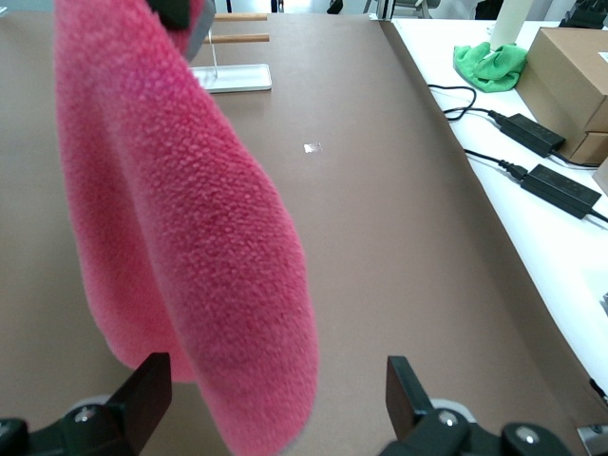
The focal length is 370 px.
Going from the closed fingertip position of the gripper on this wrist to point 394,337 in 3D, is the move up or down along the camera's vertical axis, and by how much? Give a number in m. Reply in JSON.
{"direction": "down", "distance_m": 0.068}

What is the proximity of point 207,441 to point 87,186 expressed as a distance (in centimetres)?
30.2

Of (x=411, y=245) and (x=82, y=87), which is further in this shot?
(x=411, y=245)

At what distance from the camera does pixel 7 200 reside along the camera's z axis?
55.8cm

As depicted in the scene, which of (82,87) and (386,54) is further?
(386,54)

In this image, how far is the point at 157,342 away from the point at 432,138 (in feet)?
2.117

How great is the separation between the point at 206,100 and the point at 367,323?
0.370 metres

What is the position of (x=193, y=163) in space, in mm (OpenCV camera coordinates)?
(-41, -24, 134)

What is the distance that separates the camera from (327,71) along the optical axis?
2.845 ft

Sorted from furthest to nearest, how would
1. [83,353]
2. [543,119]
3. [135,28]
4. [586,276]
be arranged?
[543,119]
[586,276]
[83,353]
[135,28]

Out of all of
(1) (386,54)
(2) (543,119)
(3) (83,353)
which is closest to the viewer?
(3) (83,353)

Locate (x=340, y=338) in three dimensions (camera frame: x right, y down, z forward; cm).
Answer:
(4.0, 12.8, 43.1)

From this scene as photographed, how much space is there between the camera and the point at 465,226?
556mm

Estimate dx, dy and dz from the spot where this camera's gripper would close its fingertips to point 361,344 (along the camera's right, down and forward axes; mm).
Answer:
(75, 74, 263)

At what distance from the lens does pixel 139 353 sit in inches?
8.04

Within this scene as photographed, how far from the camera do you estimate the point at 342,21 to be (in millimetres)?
1086

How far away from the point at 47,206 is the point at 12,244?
0.075 metres

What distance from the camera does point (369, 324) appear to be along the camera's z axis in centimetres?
44.4

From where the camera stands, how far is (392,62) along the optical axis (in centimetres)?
91.6

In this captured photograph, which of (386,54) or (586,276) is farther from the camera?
(386,54)

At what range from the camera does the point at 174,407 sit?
37.5cm

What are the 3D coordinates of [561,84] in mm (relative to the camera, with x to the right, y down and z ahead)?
(485, -276, 691)

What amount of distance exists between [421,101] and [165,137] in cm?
76.9

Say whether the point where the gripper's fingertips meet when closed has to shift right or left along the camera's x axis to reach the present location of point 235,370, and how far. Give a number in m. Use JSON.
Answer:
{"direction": "left", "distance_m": 0.020}

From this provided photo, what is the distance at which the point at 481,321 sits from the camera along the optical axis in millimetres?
452

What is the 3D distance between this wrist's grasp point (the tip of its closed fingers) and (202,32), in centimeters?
15.3

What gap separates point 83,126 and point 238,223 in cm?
6.8
